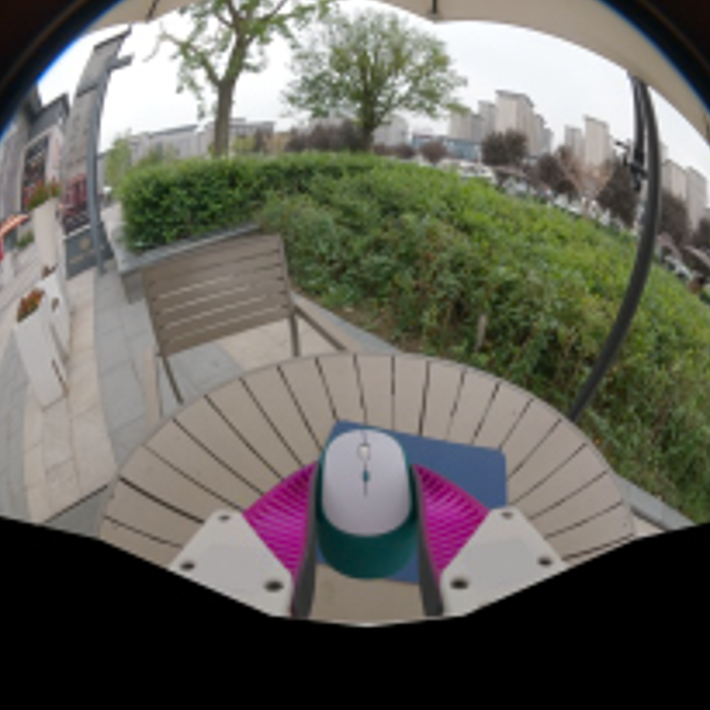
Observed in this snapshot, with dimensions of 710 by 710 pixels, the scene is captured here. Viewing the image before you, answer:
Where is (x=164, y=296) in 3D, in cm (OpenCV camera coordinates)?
(-56.2, -17.0, 75.0)

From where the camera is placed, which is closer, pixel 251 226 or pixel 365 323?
pixel 365 323

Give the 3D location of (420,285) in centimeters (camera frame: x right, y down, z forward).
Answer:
(40.0, -42.3, 178.9)

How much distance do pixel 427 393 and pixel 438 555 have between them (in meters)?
0.42

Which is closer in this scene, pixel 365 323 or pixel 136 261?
pixel 365 323

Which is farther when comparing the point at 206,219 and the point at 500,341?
the point at 206,219

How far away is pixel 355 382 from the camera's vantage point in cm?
50.7

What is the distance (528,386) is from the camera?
1.42 metres

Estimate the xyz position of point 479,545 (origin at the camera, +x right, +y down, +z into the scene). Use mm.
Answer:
(39, 61, 76)

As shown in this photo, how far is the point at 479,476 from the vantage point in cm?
35.8

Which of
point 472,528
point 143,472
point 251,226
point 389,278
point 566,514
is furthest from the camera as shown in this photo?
point 251,226

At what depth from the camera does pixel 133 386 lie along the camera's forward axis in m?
1.44

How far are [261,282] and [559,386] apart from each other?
57.83 inches

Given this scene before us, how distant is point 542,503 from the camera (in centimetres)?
31.6

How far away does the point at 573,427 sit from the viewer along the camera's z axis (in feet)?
1.39

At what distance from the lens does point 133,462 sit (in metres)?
0.33

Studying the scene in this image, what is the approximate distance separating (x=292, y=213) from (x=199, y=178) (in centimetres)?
121.2

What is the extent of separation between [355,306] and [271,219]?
3.821ft

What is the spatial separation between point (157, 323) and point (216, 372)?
0.90m

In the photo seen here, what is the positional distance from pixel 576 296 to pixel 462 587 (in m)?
1.54

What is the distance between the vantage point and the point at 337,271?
2.25 meters

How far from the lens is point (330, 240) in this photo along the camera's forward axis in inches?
84.60

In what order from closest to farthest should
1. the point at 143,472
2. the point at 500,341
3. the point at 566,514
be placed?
the point at 566,514 < the point at 143,472 < the point at 500,341
